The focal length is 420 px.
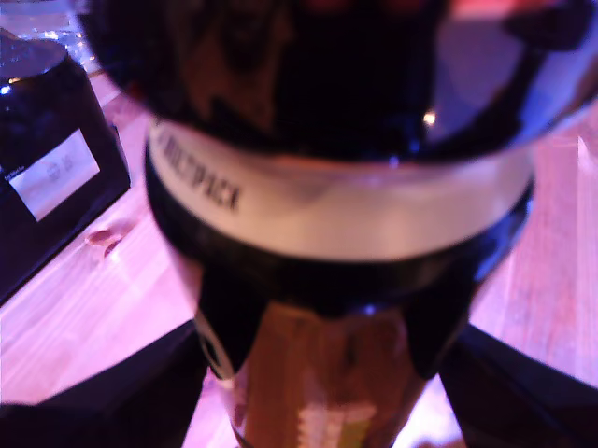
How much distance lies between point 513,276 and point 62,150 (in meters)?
0.34

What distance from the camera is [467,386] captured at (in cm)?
10.5

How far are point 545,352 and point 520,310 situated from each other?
3.2 cm

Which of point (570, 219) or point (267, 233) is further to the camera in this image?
point (570, 219)

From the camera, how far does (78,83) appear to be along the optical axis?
0.30 m

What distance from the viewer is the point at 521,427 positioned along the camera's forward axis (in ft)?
0.28

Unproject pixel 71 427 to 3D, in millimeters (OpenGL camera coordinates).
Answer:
(-38, -32, -69)

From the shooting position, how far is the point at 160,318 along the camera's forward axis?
0.29 meters

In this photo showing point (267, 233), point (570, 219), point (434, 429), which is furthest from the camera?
point (570, 219)

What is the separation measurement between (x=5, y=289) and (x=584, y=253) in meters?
0.42

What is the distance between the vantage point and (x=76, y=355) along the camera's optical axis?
270 millimetres

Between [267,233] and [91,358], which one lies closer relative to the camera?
[267,233]

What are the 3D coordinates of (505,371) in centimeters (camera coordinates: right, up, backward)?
(4.2, -3.0, -8.9)

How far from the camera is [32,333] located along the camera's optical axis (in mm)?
279

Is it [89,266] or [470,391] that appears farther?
[89,266]

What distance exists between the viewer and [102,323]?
285 millimetres

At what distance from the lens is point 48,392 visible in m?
0.25

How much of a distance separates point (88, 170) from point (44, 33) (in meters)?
0.23

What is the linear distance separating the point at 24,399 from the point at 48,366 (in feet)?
0.07

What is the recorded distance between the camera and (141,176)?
38.3cm

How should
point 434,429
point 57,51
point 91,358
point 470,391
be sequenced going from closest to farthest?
point 470,391 < point 434,429 < point 91,358 < point 57,51

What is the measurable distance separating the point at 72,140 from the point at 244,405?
279mm

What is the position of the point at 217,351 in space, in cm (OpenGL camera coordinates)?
(-1.6, -2.3, -7.8)
